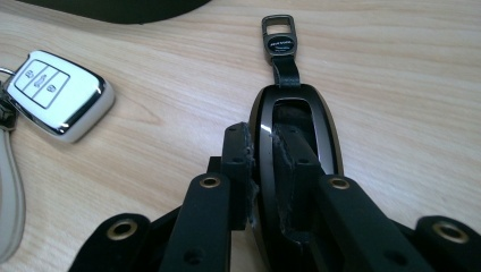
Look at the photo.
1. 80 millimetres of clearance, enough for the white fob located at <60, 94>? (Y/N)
Y
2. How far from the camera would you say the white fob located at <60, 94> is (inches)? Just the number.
5.2
